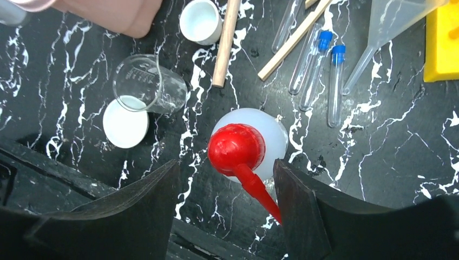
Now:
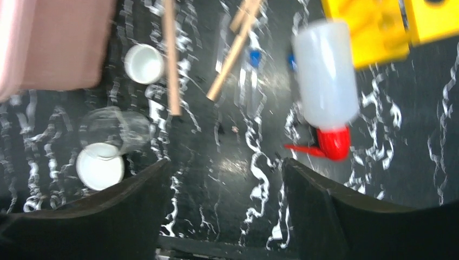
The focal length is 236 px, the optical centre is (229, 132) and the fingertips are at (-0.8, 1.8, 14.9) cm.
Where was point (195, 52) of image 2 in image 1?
[254, 21]
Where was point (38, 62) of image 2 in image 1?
out of view
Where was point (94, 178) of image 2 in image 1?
[116, 133]
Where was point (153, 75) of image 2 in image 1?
[205, 33]
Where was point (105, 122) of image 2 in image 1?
[144, 76]
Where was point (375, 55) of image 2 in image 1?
out of view
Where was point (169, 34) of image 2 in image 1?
out of view
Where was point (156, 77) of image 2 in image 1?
[208, 37]
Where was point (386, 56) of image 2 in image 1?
out of view
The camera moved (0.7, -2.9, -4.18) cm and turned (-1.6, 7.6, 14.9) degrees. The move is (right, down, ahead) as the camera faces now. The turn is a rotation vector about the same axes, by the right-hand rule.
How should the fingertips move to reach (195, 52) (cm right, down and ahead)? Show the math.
In image 1: (254, 21)
Lens distortion: small
With the camera's turn undone = (254, 21) rotated by (1.6, -7.6, -14.9) degrees = (192, 14)
Shift in y = 14 - 52 = -38 px
Pixels from centre = 14 - 132 = -118 px
Depth = (focal length * move down - pixels from centre * move ahead) / shift = (236 * (-2.9) - (-118) * (-4.18)) / (-38) = (-684.4 - 493.24) / (-38) = -1177.64 / (-38) = 31.0 cm
Right of the camera = (x - centre x) * depth / focal length = (195 - 229) * 31.0 / 236 = -4.5 cm
Down from the camera = (y - centre y) * depth / focal length = (52 - 132) * 31.0 / 236 = -10.5 cm
From the fingertips = (right, down, depth) - fingertips = (-4.5, -10.5, 31.0) - (-0.8, 1.8, 14.9) = (-3.7, -12.3, 16.1) cm
Would the fingertips close on that exact spot? no
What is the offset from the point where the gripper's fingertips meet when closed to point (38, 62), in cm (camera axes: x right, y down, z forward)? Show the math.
In image 1: out of view, so can't triangulate
Depth: about 21.6 cm
Right of the camera: about -17.9 cm
Down from the camera: about -6.5 cm
From the fingertips = (right, down, depth) - fingertips = (-17.9, -6.5, 21.6) - (-0.8, 1.8, 14.9) = (-17.1, -8.3, 6.7) cm
Would the fingertips close on that exact spot? no
